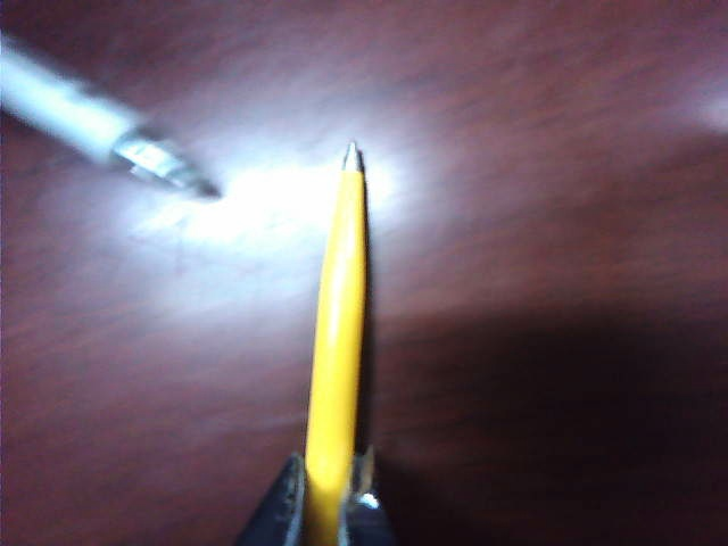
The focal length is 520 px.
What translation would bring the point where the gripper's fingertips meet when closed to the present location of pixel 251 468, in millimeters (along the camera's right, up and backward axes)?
(-16, -4, -13)

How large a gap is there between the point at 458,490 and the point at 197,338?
63 millimetres

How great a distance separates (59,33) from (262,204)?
0.192 feet

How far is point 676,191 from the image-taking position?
10.0 centimetres

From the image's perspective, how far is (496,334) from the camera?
0.340ft

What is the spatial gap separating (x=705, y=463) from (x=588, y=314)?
3.6 cm

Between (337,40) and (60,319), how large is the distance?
0.084 metres

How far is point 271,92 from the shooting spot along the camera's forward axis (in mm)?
108

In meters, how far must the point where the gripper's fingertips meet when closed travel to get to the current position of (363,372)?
0.021

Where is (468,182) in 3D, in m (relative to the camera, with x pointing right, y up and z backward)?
(0.020, 0.018, -0.104)

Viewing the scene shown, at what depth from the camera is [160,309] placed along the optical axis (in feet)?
0.363

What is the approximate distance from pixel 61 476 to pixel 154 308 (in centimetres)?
4.2

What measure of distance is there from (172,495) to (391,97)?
95 mm

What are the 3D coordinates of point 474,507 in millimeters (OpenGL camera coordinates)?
(21, -48, -104)

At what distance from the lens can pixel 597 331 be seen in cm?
10.2

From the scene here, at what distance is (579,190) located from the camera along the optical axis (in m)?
0.102

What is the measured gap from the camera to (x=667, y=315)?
101 mm

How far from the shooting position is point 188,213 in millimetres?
110

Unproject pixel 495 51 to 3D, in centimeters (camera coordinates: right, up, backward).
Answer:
(2.5, 4.4, -10.3)

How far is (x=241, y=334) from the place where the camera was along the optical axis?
10.9 cm

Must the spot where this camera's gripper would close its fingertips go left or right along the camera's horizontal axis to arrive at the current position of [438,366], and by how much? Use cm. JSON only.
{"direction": "right", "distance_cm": 2.3}
